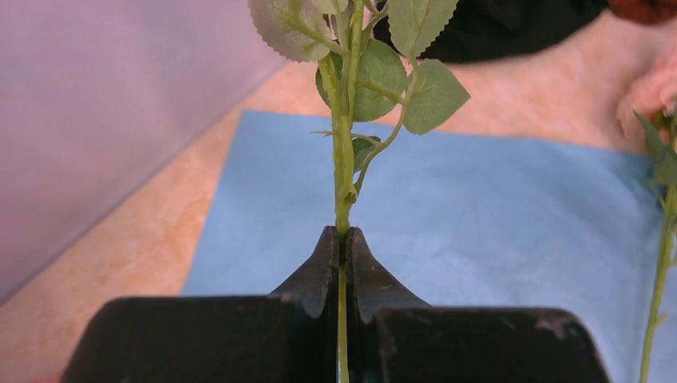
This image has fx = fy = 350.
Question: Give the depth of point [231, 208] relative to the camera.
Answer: 39.6 cm.

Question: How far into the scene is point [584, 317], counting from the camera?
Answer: 30.0 cm.

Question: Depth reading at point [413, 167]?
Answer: 37.1 cm.

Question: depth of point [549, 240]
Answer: 32.5 cm.

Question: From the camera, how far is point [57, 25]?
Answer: 28.4 cm.

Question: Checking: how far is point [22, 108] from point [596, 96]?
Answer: 56.0 cm.

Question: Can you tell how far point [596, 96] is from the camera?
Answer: 35.9 cm.

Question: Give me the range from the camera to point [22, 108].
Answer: 30.9 cm.

